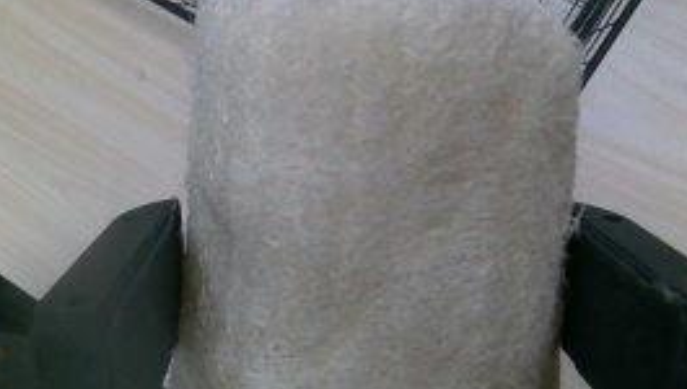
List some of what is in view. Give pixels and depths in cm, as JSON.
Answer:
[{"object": "cream fuzzy loofah-like cylinder", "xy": [374, 242], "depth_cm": 6.7}]

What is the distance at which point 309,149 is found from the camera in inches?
2.59

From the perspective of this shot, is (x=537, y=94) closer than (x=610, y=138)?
Yes

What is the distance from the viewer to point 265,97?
66mm

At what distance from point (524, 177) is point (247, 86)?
35 millimetres

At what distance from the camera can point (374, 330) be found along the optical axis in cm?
6.8

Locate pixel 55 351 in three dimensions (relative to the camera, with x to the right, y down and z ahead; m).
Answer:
(-0.033, 0.018, 0.063)

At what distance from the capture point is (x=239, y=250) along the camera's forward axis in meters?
0.070

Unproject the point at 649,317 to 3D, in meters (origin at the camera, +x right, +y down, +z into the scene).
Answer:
(0.039, 0.016, 0.073)

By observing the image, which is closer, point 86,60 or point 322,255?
point 322,255

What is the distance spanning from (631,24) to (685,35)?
0.069ft

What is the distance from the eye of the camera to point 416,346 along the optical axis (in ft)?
0.225

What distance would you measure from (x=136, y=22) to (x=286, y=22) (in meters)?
0.259

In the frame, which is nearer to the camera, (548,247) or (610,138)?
(548,247)

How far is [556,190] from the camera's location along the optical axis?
0.241 ft

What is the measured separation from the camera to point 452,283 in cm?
6.8

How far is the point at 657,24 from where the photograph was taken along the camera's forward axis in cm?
24.1
